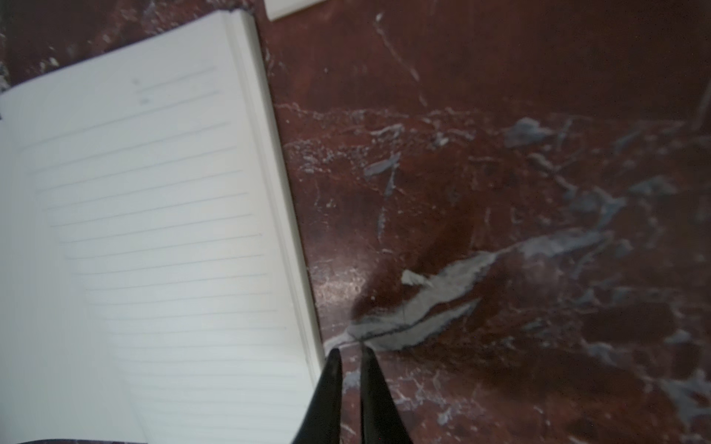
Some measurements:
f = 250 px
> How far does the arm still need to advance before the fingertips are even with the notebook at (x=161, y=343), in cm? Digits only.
3.2
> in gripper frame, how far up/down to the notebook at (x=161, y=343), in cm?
down: 3.2
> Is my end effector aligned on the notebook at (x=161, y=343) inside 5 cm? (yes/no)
no
